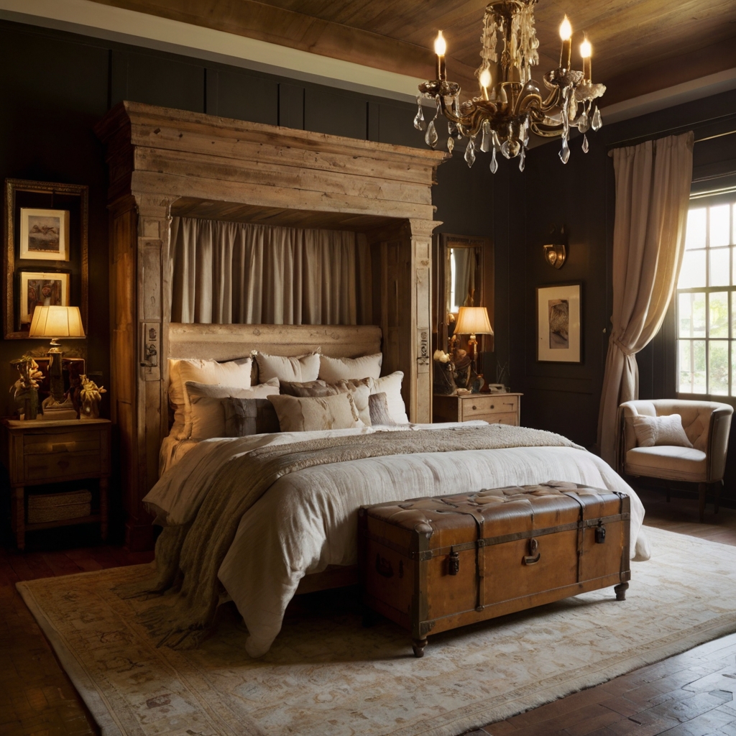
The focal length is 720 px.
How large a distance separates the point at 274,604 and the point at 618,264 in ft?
14.8

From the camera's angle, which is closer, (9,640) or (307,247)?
(9,640)

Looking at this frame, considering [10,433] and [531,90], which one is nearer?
[531,90]

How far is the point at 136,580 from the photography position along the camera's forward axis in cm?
388

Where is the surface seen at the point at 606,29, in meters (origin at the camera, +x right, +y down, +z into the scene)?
(1.69, -2.40, 5.08)

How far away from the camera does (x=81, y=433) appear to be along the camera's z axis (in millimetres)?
4512

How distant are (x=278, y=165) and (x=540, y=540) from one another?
310 centimetres

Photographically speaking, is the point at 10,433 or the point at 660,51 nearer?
the point at 10,433

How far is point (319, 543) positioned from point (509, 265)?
477 cm

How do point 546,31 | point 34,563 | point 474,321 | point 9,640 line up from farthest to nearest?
1. point 474,321
2. point 546,31
3. point 34,563
4. point 9,640

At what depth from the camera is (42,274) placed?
4.73 meters

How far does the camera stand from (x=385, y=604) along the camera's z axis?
3.05m

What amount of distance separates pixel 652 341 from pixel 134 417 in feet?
14.0

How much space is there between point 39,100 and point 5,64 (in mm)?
276

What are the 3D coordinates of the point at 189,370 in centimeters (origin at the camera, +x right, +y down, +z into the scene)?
(-117, 2, 468)

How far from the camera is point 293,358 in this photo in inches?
211

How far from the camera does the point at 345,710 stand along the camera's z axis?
2471 millimetres

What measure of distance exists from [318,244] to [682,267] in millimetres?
3026

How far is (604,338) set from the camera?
6402 millimetres

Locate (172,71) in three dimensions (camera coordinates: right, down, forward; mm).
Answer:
(-1376, -2090, 5051)

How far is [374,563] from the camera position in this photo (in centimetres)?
311

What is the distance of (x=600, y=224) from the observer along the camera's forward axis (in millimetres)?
6430

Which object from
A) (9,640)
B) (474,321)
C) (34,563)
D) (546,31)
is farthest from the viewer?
(474,321)
